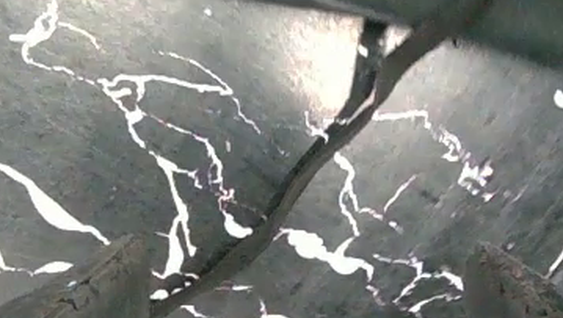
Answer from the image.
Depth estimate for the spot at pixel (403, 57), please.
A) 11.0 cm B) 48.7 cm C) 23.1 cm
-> C)
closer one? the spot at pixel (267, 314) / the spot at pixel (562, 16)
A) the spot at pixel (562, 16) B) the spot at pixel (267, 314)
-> A)
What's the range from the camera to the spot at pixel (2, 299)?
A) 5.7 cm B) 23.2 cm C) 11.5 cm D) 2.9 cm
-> B)
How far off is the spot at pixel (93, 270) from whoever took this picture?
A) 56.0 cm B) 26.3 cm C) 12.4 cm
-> C)
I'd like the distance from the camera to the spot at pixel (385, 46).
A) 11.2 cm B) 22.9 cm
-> B)
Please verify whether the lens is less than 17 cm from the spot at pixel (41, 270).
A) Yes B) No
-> B)
